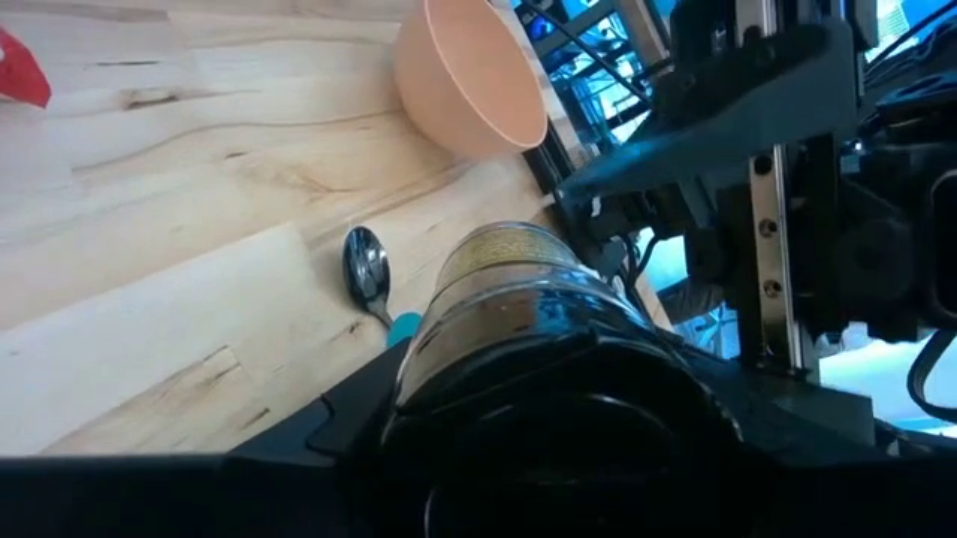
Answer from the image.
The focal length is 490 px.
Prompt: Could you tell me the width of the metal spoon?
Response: 2.7 centimetres.

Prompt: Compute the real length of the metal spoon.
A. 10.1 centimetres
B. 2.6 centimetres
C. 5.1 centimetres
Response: C.

